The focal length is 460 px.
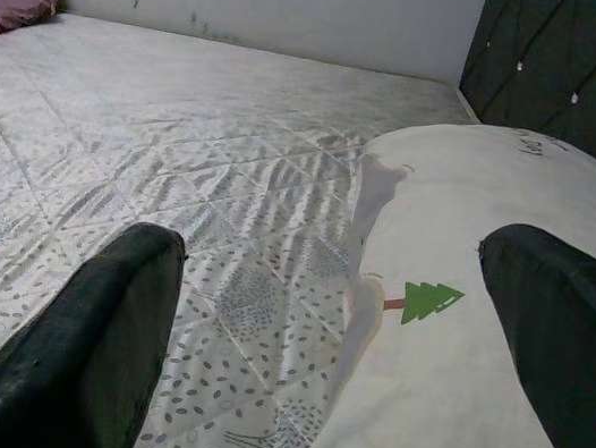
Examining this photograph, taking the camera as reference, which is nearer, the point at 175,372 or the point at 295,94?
the point at 175,372

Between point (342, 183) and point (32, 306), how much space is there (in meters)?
0.47

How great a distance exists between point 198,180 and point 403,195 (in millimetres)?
334

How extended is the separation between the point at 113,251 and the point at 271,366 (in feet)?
1.20

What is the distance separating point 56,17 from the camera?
1.36 m

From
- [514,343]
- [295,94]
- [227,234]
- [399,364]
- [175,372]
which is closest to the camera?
[514,343]

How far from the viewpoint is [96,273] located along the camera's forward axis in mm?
72

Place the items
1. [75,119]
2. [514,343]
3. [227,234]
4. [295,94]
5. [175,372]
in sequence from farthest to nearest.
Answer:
1. [295,94]
2. [75,119]
3. [227,234]
4. [175,372]
5. [514,343]

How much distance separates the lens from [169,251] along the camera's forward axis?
3.57 inches

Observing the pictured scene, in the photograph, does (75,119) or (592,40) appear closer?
(592,40)

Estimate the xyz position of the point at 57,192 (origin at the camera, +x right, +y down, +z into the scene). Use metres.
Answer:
(-0.314, -0.042, 0.604)

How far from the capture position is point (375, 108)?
1081 millimetres

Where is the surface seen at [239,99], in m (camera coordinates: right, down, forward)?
(-0.127, -0.272, 1.002)

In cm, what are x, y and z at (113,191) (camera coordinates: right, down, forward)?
(-24.9, -4.4, 62.5)

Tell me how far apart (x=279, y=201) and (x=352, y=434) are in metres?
0.42

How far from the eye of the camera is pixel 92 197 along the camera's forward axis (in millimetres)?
604

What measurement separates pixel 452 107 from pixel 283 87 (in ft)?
1.43

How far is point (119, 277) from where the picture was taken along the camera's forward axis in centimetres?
7.2

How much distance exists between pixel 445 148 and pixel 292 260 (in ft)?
0.73

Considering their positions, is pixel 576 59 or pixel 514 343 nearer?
pixel 514 343

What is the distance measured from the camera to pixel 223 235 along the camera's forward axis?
0.58 m

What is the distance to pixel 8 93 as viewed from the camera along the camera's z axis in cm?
85.2

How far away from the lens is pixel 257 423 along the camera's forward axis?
375 mm
